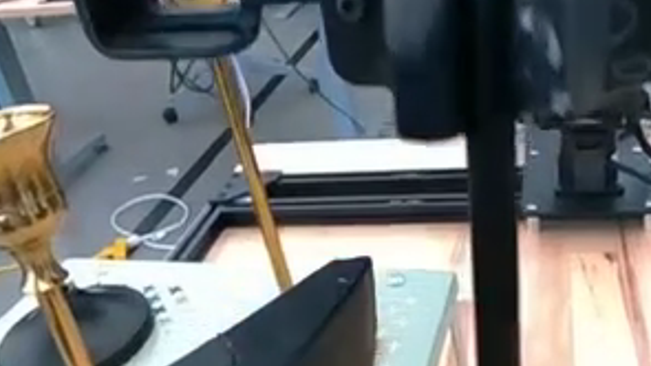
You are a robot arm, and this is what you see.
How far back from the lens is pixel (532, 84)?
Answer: 2.7 inches
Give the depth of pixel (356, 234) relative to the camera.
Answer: 27.2 inches
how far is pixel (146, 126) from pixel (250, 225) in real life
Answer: 107.6 inches
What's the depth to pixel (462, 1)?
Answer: 2.9 inches
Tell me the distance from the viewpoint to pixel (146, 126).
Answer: 132.6 inches
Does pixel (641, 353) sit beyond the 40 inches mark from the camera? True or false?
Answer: false
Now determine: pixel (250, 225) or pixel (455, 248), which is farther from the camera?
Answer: pixel (250, 225)
